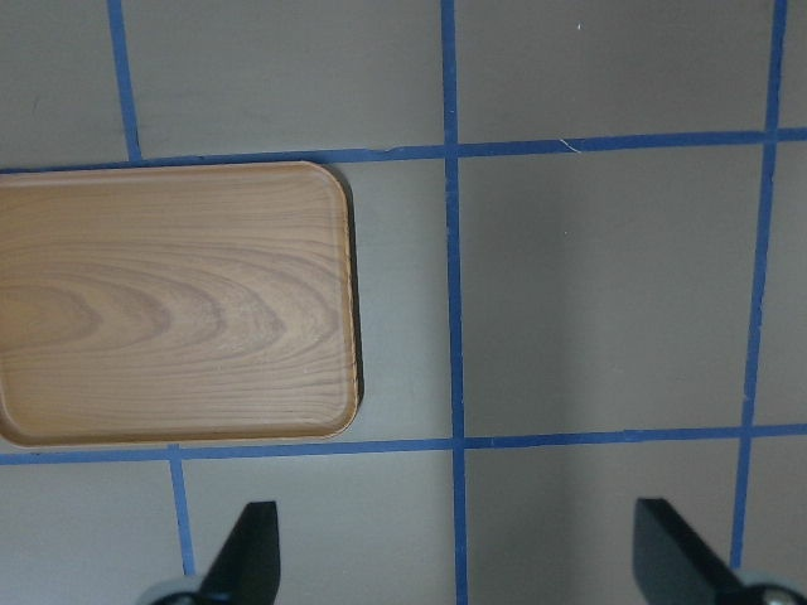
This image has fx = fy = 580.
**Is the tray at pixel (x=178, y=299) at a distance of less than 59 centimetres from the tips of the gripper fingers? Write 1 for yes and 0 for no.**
1

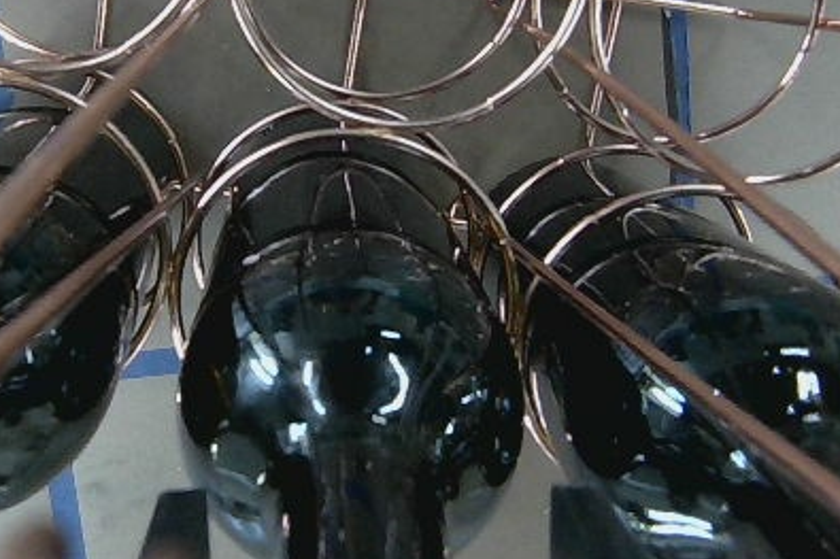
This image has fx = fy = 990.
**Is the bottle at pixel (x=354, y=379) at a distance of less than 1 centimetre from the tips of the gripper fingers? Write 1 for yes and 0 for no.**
0

